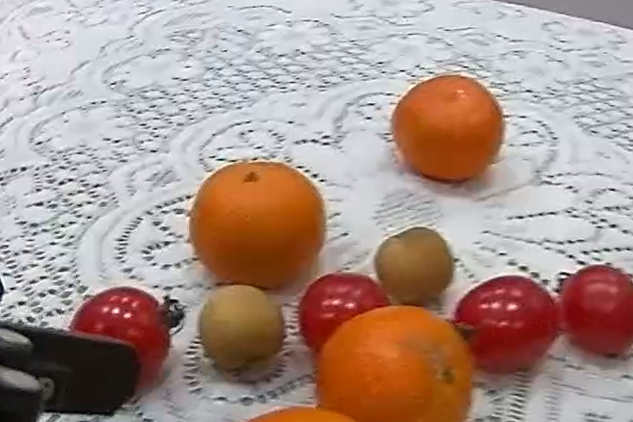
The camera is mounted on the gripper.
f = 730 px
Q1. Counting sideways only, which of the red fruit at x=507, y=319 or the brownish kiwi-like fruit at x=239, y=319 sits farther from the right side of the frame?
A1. The brownish kiwi-like fruit

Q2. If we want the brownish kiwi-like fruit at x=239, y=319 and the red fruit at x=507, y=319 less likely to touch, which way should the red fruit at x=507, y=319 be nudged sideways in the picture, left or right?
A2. Right

